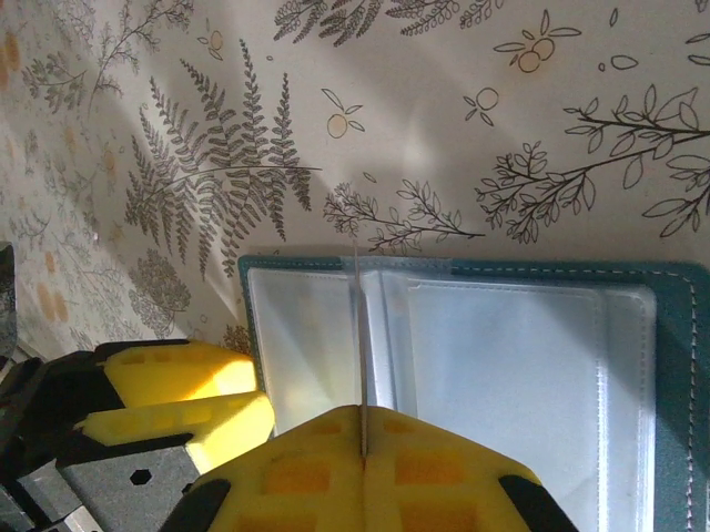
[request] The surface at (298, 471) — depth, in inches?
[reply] 2.8
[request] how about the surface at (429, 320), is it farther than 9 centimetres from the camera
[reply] Yes
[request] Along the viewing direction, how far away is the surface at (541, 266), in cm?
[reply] 11.1
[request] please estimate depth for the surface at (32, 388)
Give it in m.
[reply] 0.165
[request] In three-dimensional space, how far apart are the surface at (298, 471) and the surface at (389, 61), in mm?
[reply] 112
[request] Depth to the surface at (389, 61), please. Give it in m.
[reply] 0.127
